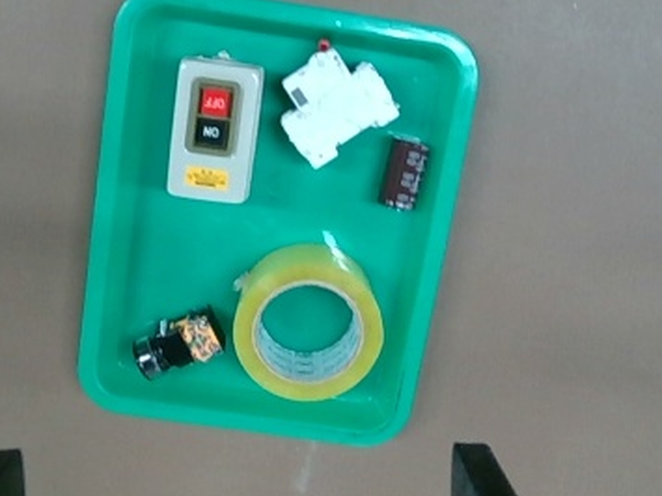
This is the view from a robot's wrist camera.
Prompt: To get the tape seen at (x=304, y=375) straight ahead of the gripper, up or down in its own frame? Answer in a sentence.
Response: For pointing at the tape seen at (x=304, y=375), the required vertical shift in the gripper's own frame is down.

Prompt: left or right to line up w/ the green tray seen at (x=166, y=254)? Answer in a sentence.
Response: Measured against the claw, the green tray seen at (x=166, y=254) lies left.

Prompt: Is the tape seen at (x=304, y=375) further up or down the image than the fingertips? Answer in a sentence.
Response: The tape seen at (x=304, y=375) is further up in the image.

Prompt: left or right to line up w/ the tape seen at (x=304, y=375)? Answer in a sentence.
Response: Measured against the claw, the tape seen at (x=304, y=375) lies right.

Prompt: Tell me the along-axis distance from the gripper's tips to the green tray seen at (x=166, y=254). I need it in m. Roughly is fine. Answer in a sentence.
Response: The fingertips would come level with the green tray seen at (x=166, y=254) after a forward move of 0.41 m.

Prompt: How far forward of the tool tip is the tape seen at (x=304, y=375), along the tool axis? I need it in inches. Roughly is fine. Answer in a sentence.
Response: The approach-axis offset between the TCP and the tape seen at (x=304, y=375) is 15 in.

